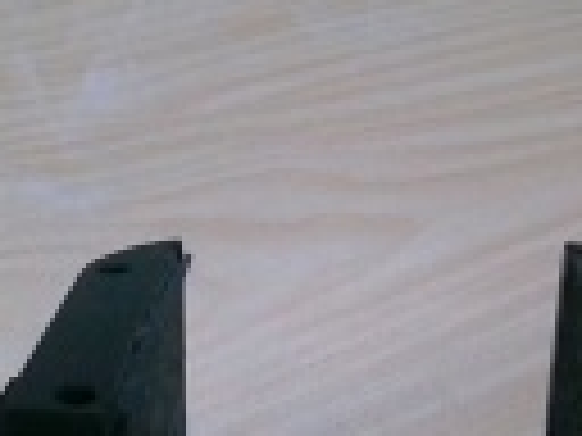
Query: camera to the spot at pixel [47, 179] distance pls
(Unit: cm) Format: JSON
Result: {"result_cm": 24.1}
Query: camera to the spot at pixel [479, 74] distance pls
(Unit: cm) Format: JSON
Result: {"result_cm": 30.7}
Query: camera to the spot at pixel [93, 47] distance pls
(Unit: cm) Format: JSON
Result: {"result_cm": 27.6}
